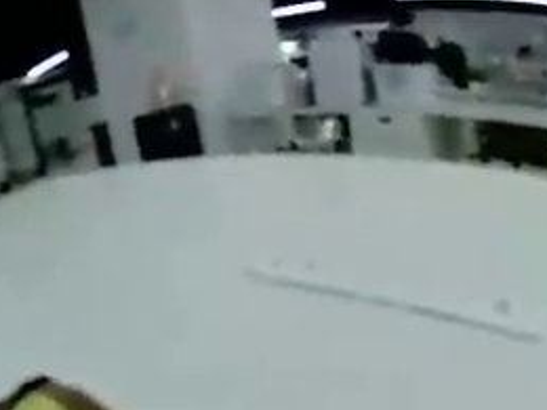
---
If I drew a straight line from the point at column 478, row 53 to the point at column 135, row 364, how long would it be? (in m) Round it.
6.7 meters
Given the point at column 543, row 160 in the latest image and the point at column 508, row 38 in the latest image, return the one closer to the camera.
the point at column 543, row 160 in the latest image
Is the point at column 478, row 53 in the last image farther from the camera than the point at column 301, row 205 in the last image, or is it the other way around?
the point at column 478, row 53 in the last image
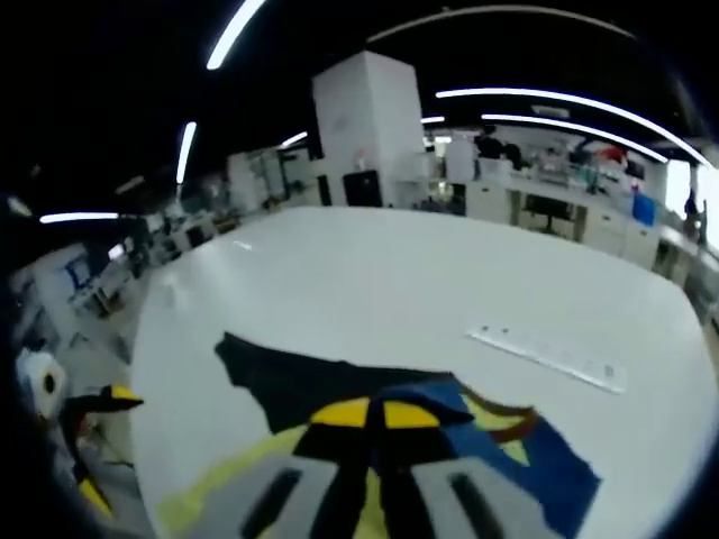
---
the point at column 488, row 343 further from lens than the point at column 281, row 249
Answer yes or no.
no
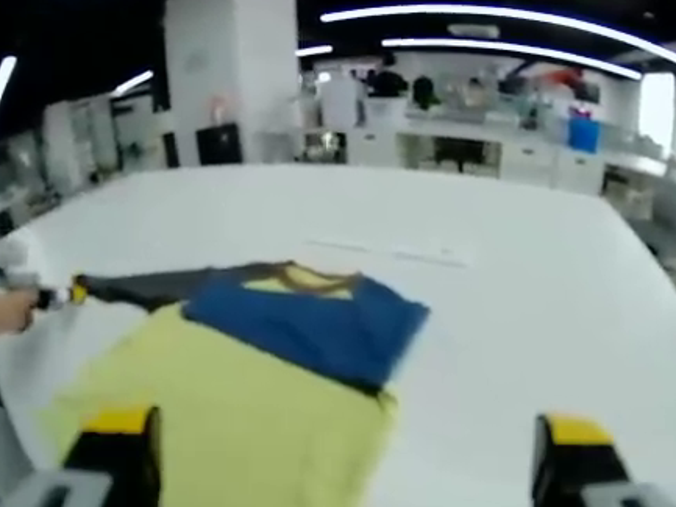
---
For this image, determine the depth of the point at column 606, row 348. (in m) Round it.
0.3 meters
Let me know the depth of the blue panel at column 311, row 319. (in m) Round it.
0.4 meters
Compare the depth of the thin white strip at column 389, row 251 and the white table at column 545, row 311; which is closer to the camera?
the white table
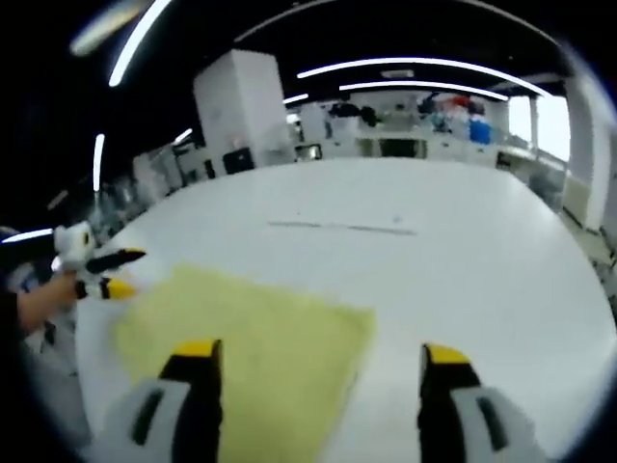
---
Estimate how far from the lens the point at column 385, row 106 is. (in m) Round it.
4.6 meters
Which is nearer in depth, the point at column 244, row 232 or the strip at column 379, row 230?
the strip at column 379, row 230
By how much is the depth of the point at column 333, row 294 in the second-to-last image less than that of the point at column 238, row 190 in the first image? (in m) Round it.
0.4 meters
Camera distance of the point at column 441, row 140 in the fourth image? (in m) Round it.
1.6 meters
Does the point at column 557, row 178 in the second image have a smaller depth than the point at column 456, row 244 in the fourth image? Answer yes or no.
no
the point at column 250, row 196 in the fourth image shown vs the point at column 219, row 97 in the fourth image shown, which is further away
the point at column 219, row 97 in the fourth image shown
